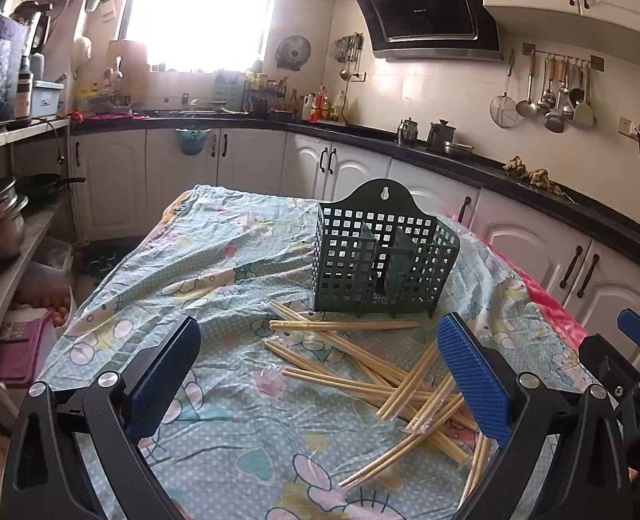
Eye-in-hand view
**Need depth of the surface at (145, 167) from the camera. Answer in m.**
Its depth is about 1.239 meters.

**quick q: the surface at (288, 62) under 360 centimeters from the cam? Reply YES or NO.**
YES

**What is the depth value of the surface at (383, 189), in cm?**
About 37.0 centimeters.

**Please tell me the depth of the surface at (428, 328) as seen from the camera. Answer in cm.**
Around 35.9 centimeters.

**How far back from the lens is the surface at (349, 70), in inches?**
Somewhere near 71.9 inches.

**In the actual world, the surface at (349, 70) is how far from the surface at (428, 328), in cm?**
Close to 209.0 centimeters.

